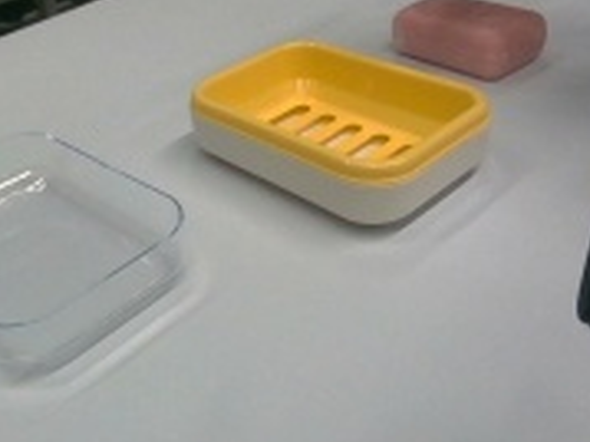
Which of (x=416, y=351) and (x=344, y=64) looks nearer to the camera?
(x=416, y=351)

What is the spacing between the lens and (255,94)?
0.393 metres

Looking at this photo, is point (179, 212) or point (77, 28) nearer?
point (179, 212)

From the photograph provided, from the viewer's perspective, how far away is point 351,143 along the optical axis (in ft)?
1.193

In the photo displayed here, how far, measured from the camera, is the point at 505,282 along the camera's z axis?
0.299 m

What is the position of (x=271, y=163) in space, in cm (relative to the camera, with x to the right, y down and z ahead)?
(-1.2, -2.7, 33.3)

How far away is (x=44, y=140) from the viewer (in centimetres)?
35.4

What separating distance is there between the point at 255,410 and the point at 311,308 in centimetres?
5.3

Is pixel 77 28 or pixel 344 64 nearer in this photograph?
pixel 344 64

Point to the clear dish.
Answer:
(34, 242)

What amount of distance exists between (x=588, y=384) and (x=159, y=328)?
14.8 cm

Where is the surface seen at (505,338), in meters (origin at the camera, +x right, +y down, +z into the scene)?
(0.072, 0.040, 0.274)

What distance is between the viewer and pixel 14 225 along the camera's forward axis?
1.090ft

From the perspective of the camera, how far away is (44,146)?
0.355 metres

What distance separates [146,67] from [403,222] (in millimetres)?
234

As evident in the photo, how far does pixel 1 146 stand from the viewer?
0.349 m

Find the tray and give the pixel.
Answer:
(341, 133)

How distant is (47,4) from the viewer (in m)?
1.886

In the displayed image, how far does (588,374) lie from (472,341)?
0.036m
